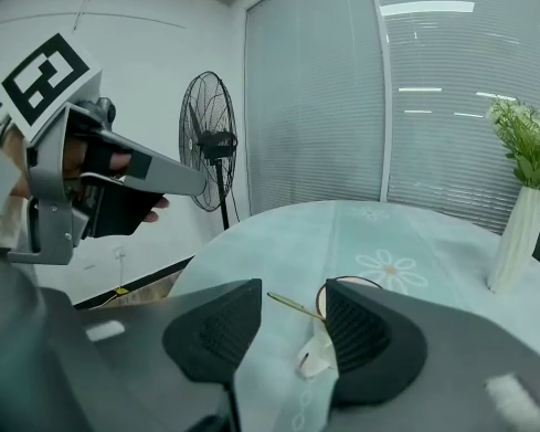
Please report the distance between the lens and the surface at (245, 63). Report lengths in centimetres.
around 108.3 cm
If I'm looking through this camera, how far away is the surface at (183, 209)? Report lengths in centimetres.
around 139.2 cm
Depth estimate for the surface at (151, 253), please. Report lengths in centimetres.
around 129.3 cm
What's the depth of the surface at (242, 114) in this frame? Report lengths in centimetres.
around 126.4 cm
Please tell me the depth of the surface at (149, 177) as seen from the camera. Report lengths in centimetres.
around 10.5 cm
How far is it from the surface at (396, 266) over to the surface at (151, 253)? Report lengths in centimetres.
around 162.8 cm
how far away is the surface at (400, 162) from the camera in this shot
Report lengths in centimetres.
around 62.3 cm
Tell me the distance from the viewpoint to the surface at (396, 266). Report lengths in centimetres.
around 29.6 cm
